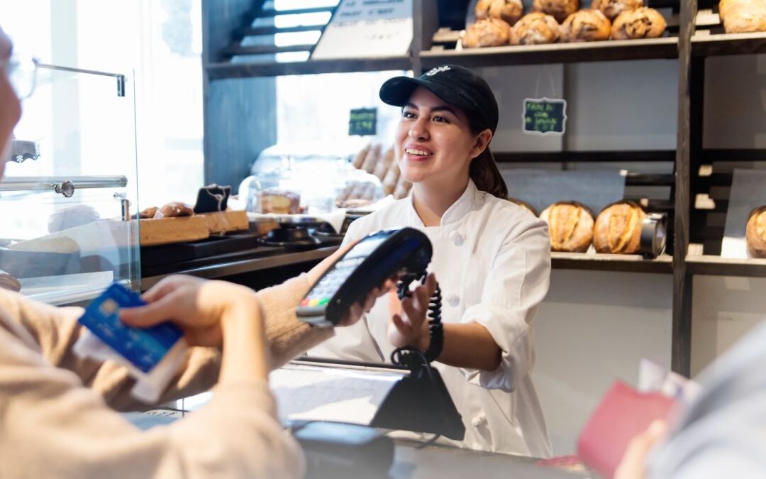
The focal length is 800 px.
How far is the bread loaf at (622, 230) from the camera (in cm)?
263.3
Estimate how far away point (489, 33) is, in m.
2.744
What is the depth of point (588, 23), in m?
2.623
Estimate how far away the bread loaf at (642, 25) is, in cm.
257.0
